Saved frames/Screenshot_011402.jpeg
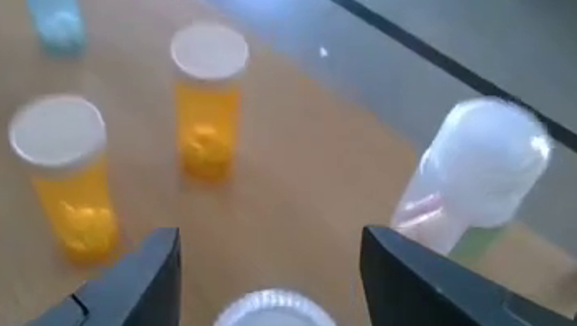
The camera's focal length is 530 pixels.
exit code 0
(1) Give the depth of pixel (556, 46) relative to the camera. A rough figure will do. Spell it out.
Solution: One hundred ninety-two centimetres.
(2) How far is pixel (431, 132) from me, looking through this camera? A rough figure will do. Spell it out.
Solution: One hundred fifty-nine centimetres.
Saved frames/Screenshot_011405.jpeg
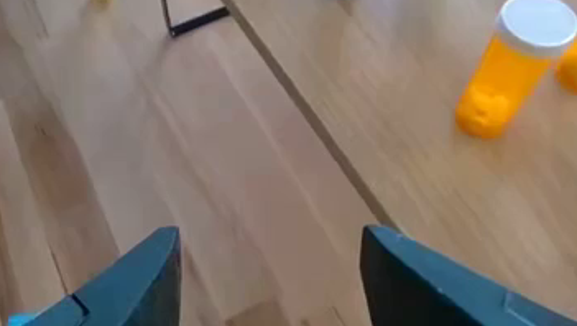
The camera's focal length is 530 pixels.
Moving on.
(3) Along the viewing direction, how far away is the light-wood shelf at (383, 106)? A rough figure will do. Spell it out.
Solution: Twenty-five centimetres.
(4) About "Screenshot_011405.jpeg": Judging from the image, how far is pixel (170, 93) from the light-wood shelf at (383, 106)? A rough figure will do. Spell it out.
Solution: Twenty-three centimetres.
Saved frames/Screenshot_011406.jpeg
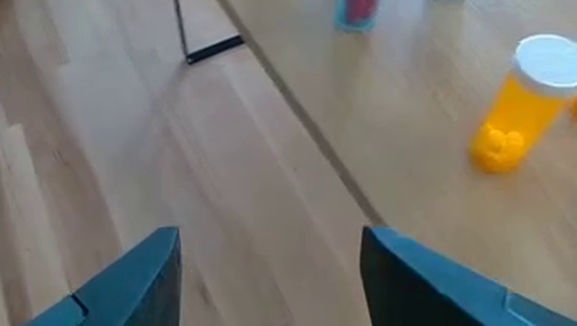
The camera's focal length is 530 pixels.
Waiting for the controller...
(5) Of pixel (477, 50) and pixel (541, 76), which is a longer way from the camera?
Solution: Pixel (477, 50).
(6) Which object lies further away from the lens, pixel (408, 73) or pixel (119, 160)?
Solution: Pixel (119, 160).
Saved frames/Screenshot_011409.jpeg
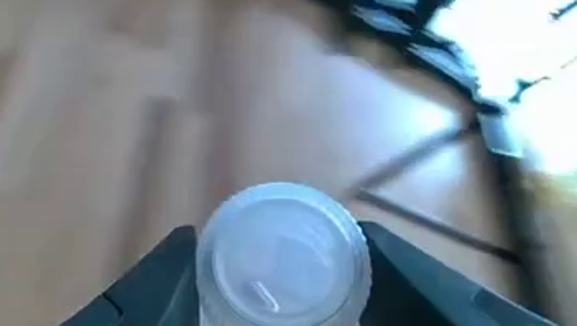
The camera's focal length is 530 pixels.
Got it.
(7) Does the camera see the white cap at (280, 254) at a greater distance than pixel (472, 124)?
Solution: No.
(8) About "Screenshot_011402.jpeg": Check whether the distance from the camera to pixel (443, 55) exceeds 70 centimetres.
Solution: Yes.
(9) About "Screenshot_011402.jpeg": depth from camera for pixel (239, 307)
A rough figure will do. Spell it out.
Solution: Twelve centimetres.
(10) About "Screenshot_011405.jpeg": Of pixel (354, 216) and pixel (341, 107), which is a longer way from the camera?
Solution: Pixel (354, 216).
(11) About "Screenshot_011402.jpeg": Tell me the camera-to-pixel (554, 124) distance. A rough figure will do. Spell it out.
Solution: One hundred sixty-eight centimetres.
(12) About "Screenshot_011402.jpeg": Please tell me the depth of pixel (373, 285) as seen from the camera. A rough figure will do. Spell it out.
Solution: Ten centimetres.
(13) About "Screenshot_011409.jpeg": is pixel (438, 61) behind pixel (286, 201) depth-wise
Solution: Yes.
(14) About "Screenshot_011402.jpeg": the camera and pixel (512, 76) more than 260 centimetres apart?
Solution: No.
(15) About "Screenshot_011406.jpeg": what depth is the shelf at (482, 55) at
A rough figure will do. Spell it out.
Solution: Twenty-eight centimetres.
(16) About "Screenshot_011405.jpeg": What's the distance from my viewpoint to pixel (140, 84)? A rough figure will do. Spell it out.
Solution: Forty-three centimetres.
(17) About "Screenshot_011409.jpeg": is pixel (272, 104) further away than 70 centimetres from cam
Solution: No.
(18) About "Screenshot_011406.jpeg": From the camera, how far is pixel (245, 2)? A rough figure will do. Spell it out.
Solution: Thirty centimetres.
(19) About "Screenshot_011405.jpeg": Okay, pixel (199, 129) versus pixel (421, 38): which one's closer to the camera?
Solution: Pixel (421, 38).
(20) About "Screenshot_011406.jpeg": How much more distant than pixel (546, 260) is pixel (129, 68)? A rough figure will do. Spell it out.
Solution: Twenty-four centimetres.
